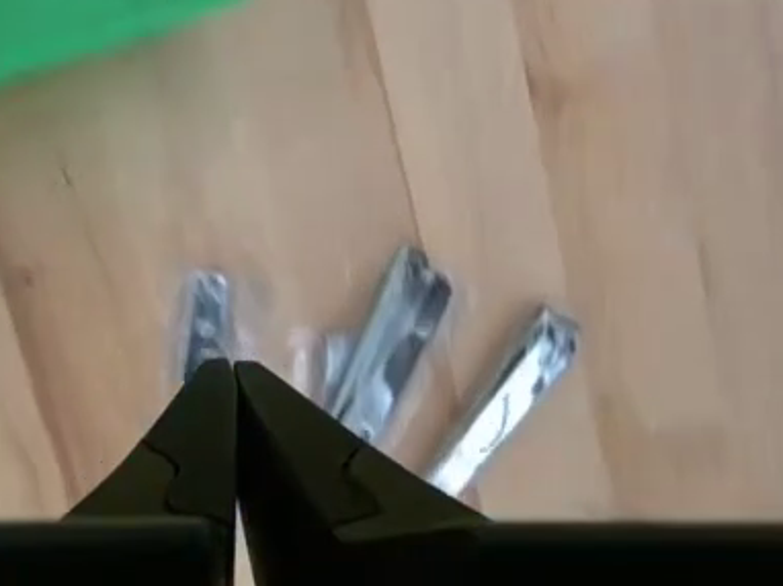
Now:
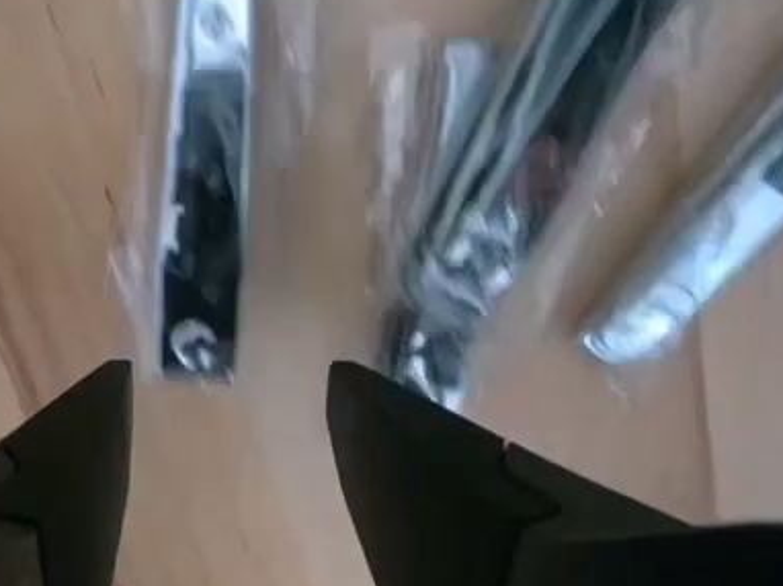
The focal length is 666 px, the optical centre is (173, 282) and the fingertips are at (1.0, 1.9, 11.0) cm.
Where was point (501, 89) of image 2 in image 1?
[355, 360]
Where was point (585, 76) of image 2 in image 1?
[399, 355]
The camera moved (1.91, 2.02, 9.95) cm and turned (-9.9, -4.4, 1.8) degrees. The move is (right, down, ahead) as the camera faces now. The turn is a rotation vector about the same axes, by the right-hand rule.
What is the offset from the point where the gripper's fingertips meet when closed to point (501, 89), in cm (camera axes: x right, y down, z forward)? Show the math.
In image 1: (355, 360)
Lens distortion: small
With the camera's turn undone = (355, 360) rotated by (9.9, 4.4, -1.8) degrees = (411, 238)
Shift in y = 238 - 89 = 149 px
Pixels from centre = 238 - 282 = -44 px
Depth = (focal length * move down - pixels from centre * move ahead) / shift = (666 * 2.02 - (-44) * 9.95) / 149 = (1345.32 - (-437.8)) / 149 = 1783.12 / 149 = 12.0 cm
Right of the camera = (x - centre x) * depth / focal length = (501 - 173) * 12.0 / 666 = 5.9 cm
Down from the camera = (y - centre y) * depth / focal length = (89 - 282) * 12.0 / 666 = -3.5 cm
From the fingertips = (right, down, depth) - fingertips = (5.9, -3.5, 12.0) - (1.0, 1.9, 11.0) = (4.9, -5.4, 1.0) cm
Between the fingers? no
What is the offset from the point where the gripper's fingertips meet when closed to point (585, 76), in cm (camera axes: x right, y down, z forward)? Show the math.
In image 1: (399, 355)
Lens distortion: small
With the camera's turn undone = (399, 355) rotated by (9.9, 4.4, -1.8) degrees = (457, 232)
Shift in y = 232 - 76 = 156 px
Pixels from centre = 232 - 282 = -50 px
Depth = (focal length * move down - pixels from centre * move ahead) / shift = (666 * 2.02 - (-50) * 9.95) / 156 = (1345.32 - (-497.5)) / 156 = 1842.82 / 156 = 11.8 cm
Right of the camera = (x - centre x) * depth / focal length = (585 - 173) * 11.8 / 666 = 7.3 cm
Down from the camera = (y - centre y) * depth / focal length = (76 - 282) * 11.8 / 666 = -3.6 cm
From the fingertips = (right, down, depth) - fingertips = (7.3, -3.6, 11.8) - (1.0, 1.9, 11.0) = (6.3, -5.5, 0.8) cm
Between the fingers? no
